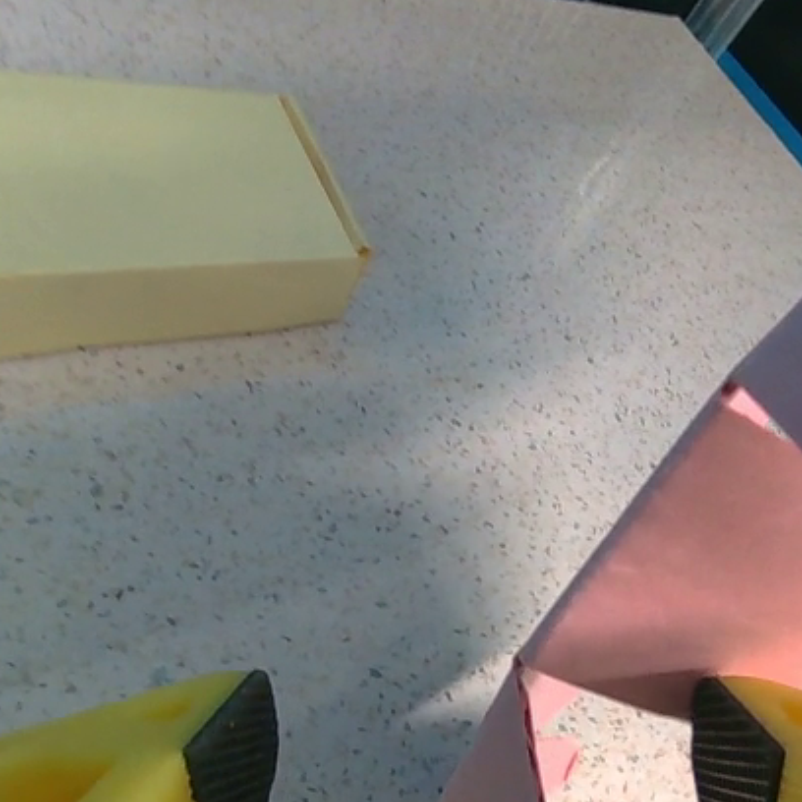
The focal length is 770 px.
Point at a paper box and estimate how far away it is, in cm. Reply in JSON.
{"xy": [113, 213], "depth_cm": 28.0}
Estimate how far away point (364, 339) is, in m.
0.36
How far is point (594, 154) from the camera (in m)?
0.54
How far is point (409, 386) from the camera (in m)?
0.35
